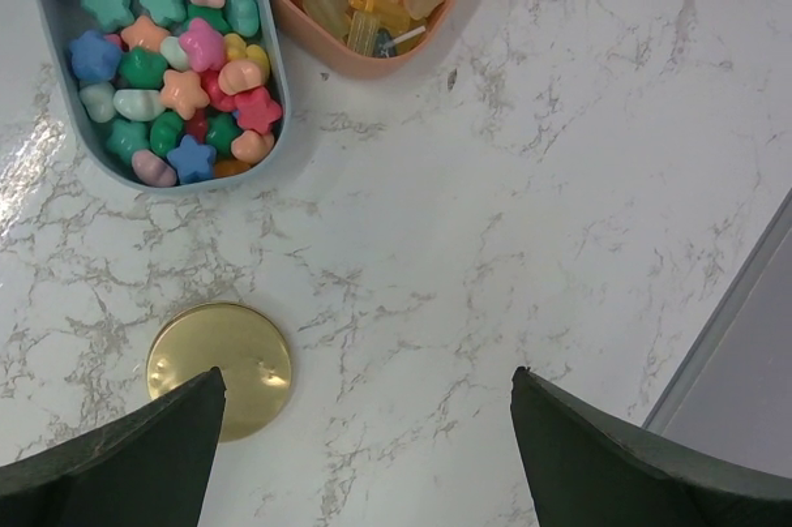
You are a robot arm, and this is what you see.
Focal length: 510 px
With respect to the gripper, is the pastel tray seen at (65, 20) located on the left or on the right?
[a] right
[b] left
b
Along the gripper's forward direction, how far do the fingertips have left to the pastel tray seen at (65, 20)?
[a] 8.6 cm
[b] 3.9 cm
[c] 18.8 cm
c
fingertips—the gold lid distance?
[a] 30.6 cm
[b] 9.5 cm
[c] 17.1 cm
c
